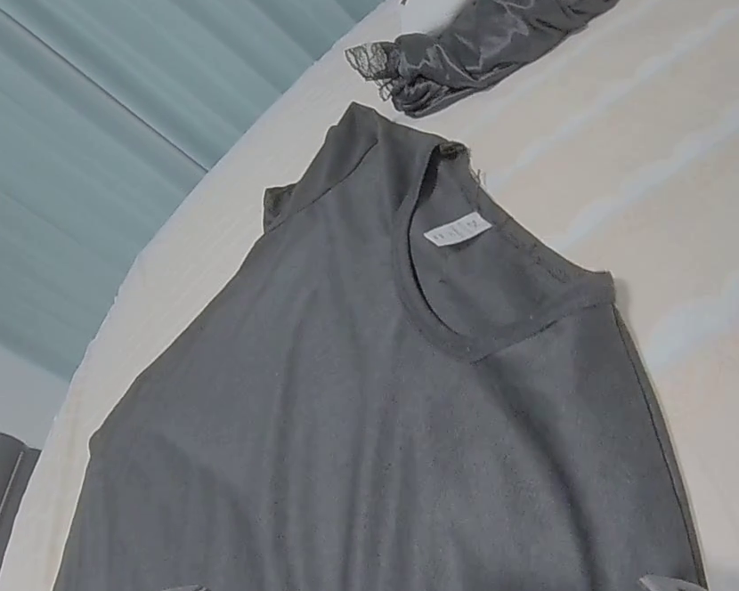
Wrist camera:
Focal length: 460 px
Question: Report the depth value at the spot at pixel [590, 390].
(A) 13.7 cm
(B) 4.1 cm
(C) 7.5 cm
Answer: A

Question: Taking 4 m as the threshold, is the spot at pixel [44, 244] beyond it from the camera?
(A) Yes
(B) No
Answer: B

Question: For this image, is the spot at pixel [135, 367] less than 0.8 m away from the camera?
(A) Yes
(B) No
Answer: A

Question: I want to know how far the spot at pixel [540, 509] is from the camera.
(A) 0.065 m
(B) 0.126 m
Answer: B

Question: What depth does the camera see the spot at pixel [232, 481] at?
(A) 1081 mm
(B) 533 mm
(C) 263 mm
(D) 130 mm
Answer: C

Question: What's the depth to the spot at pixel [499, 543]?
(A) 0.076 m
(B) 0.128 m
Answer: B

